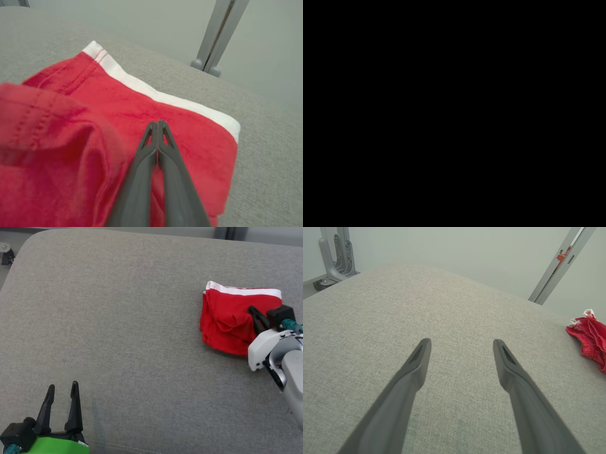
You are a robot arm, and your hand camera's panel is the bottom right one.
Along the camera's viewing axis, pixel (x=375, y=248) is seventy-six centimetres out.
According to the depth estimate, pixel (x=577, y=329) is thirty-three centimetres from the camera.
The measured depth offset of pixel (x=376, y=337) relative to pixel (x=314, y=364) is four centimetres.
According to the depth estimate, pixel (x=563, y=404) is twenty centimetres from the camera.
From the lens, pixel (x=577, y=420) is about nineteen centimetres away.
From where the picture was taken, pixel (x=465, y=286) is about thirty-eight centimetres away.
